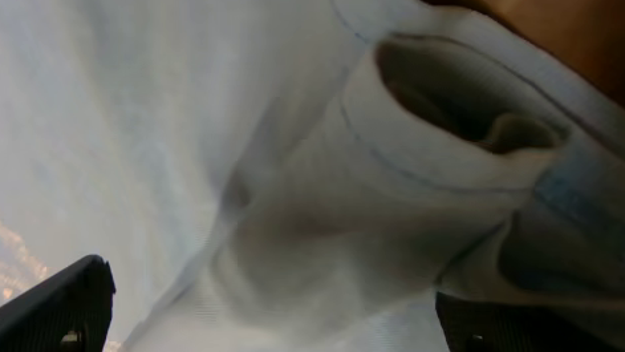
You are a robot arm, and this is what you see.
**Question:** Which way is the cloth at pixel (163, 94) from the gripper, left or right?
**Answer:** Confirmed: left.

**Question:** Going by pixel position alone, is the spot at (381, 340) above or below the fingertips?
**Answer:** The spot at (381, 340) appears below the fingertips in the camera image.

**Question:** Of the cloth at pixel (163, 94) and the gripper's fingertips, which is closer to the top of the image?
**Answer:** The cloth at pixel (163, 94) is closer to the top edge than the gripper's fingertips.

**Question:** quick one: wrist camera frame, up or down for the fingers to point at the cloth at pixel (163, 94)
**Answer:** I'd say up.

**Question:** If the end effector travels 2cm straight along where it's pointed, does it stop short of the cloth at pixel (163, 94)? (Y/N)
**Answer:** Y

